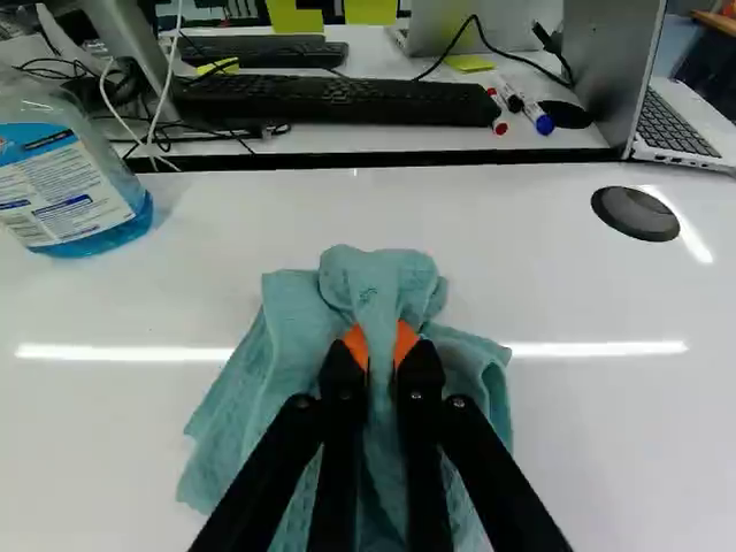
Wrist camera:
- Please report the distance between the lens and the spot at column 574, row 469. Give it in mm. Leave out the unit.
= 162
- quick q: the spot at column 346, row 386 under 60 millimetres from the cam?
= No.
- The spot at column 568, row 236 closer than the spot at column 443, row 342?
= No.
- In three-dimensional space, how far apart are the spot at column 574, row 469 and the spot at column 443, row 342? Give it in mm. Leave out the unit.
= 107
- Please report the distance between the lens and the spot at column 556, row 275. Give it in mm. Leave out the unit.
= 247
